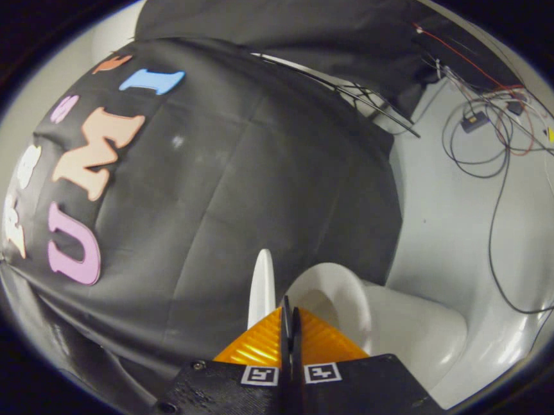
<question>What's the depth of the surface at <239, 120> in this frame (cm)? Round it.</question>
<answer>55 centimeters.</answer>
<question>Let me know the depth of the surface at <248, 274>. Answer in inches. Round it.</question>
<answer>20 inches.</answer>
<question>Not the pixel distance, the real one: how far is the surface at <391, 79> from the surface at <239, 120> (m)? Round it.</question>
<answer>0.70 meters.</answer>
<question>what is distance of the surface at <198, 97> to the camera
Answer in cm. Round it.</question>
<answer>56 centimeters.</answer>
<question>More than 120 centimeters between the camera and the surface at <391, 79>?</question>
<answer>No.</answer>
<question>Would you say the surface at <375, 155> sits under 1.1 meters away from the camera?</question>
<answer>Yes.</answer>
